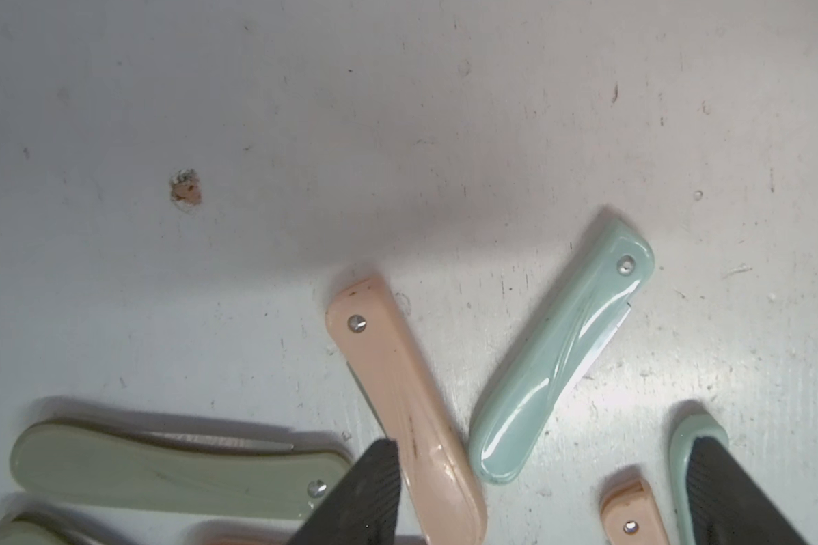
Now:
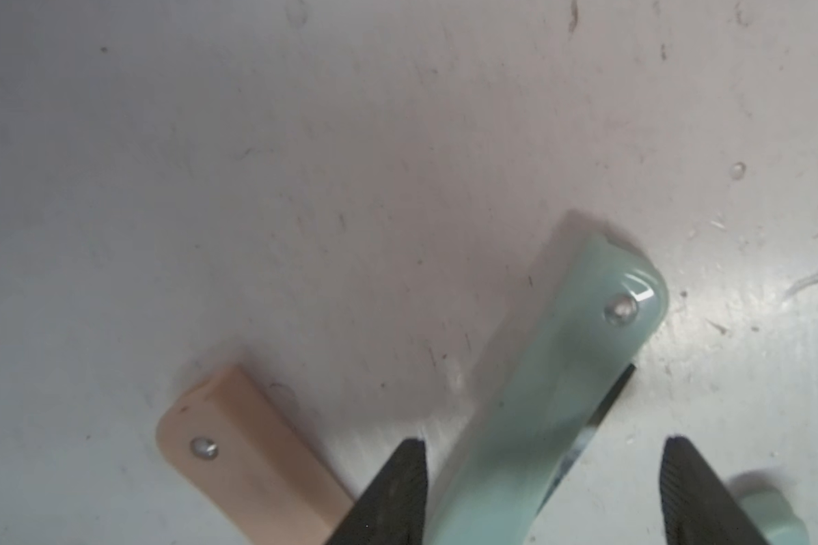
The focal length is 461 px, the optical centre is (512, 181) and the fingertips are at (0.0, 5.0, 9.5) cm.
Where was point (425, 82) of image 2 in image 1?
[528, 117]
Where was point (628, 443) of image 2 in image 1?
[618, 370]
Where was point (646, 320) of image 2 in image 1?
[640, 275]
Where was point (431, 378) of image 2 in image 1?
[499, 303]
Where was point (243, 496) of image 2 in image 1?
[372, 362]
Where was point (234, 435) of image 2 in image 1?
[382, 319]
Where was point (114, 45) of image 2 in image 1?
[354, 69]
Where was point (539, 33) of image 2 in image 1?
[595, 100]
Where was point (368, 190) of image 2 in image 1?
[483, 175]
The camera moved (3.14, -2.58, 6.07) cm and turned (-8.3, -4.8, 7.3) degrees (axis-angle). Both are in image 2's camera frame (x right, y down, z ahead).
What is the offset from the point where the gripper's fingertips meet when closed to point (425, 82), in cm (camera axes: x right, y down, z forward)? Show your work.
In image 1: (528, 117)
Lens distortion: small
With the camera's turn undone = (528, 117) rotated by (8.3, 4.8, -7.3) degrees = (555, 42)
Parallax in x = 555 - 425 = 130 px
Pixels from centre = 555 - 512 = 43 px
Depth = (focal length * move right - pixels from centre * move ahead) / parallax = (461 * 3.14 - 43 * 6.07) / 130 = (1447.54 - 261.01) / 130 = 1186.53 / 130 = 9.1 cm
Right of the camera = (x - centre x) * depth / focal length = (425 - 512) * 9.1 / 461 = -1.7 cm
Down from the camera = (y - centre y) * depth / focal length = (82 - 181) * 9.1 / 461 = -2.0 cm
Offset = (right, down, depth) - fingertips = (-1.7, -2.0, 9.1) - (0.0, 5.0, 9.5) = (-1.7, -7.0, -0.4) cm
Would closing now pinch that exact spot? no
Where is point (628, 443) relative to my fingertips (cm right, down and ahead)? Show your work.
In image 1: (618, 370)
Lens distortion: small
With the camera's turn undone = (618, 370) rotated by (8.3, 4.8, -7.3) degrees = (672, 283)
Parallax in y = 283 - 443 = -160 px
Pixels from centre = 283 - 181 = 102 px
Depth = (focal length * move down - pixels from centre * move ahead) / parallax = (461 * (-2.58) - 102 * 6.07) / (-160) = (-1189.38 - 619.14) / (-160) = -1808.52 / (-160) = 11.3 cm
Right of the camera ~ 2.8 cm
Down from the camera ~ 6.0 cm
Offset = (right, down, depth) - fingertips = (2.8, 6.0, 11.3) - (0.0, 5.0, 9.5) = (2.8, 1.0, 1.8) cm
Would closing now pinch that exact spot? maybe
